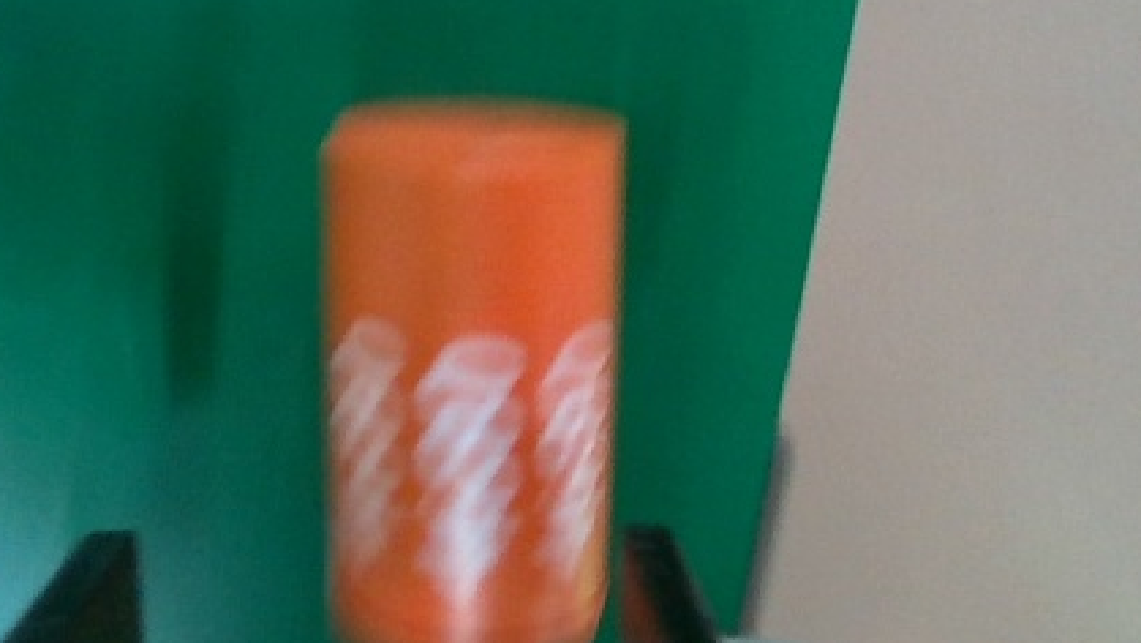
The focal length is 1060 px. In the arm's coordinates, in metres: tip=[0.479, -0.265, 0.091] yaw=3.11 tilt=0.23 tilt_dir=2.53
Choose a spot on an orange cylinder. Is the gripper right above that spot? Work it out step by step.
Orange cylinder: pixel (472, 420)
Going straight down, the gripper lands at: (383, 571)
Error right in the image ≈ 0.011 m
Error up in the image ≈ 0.030 m
Image right, in the arm's axes = (cos(yaw), sin(yaw)) = (cos(3.11), sin(3.11)) = (-1.000, 0.032)
Image up, in the arm's axes = (-sin(yaw), cos(yaw)) = (-0.032, -1.000)
Move = error right · image right + error up · image up = 0.011 · (-1.000, 0.032) + 0.030 · (-0.032, -1.000) = (-0.012, -0.030) m
New position = tip + move = (0.479, -0.265) + (-0.012, -0.030) = (0.467, -0.295) m
Distance to move = √((-0.012)² + (-0.030)²) = 0.032 m
Lined up (within 0.02 m)? 0.032 ≥ 0.02, so no
